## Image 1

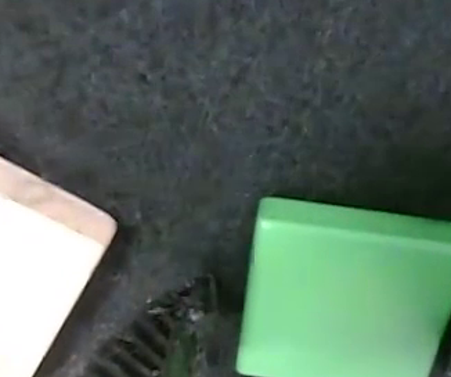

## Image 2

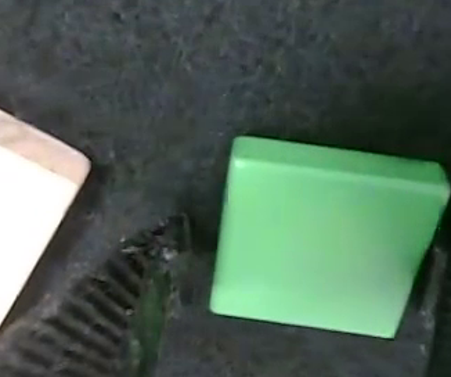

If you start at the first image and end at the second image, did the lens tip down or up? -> Down.
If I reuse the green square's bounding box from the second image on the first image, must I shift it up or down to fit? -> Down.
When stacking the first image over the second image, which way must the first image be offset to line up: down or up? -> Up.
